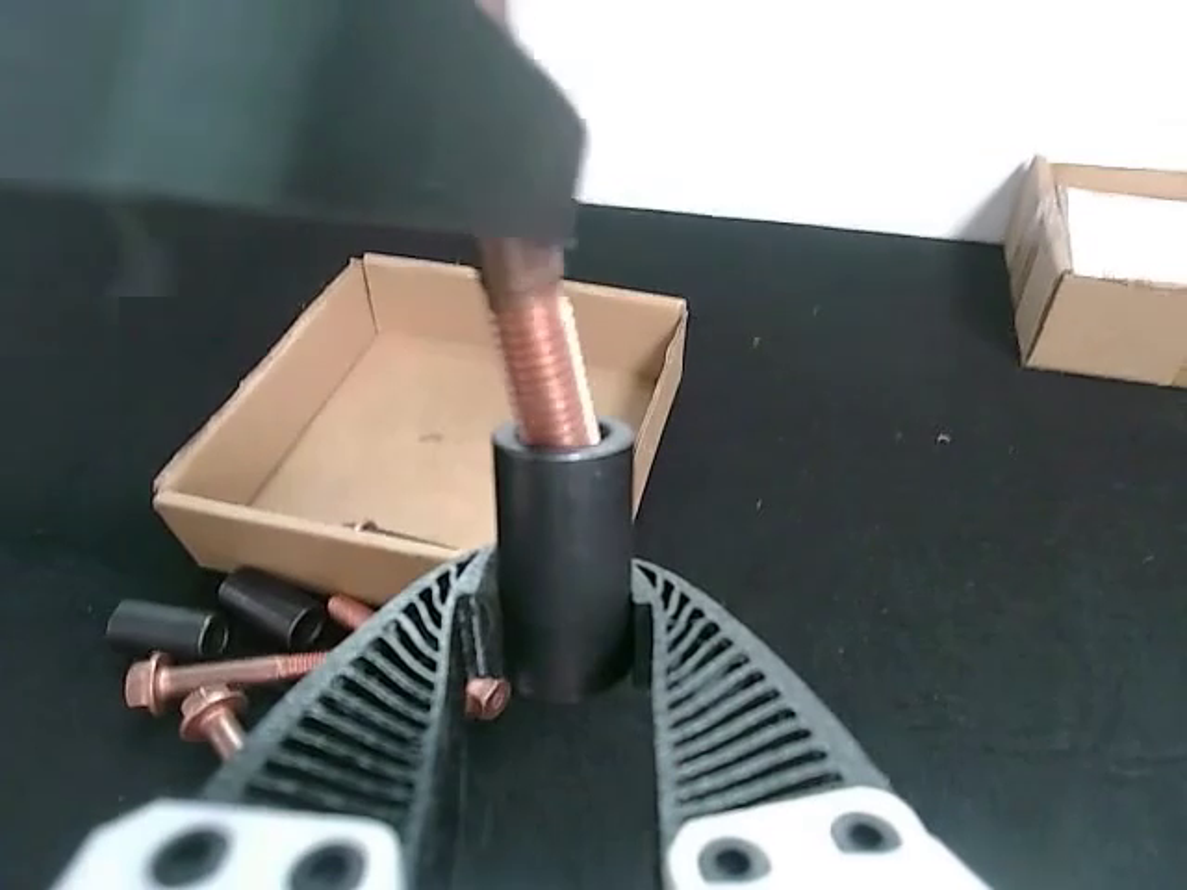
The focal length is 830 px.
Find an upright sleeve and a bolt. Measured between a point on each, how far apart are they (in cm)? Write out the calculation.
Upright sleeve: at (557, 549), depth ≈ 11.3 cm
Bolt: at (540, 364), depth ≈ 10.8 cm
Offset across the image ≈ 2.5 cm
Depth offset = 11.3 - 10.8 = 0.5 cm
Distance = √(offset across the image² + depth offset²) = √(2.5² + 0.5²) = 2.5 cm
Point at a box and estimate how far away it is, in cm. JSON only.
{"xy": [425, 418], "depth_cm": 37.8}
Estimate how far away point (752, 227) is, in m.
0.505
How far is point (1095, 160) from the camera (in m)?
0.448
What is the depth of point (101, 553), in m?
0.332
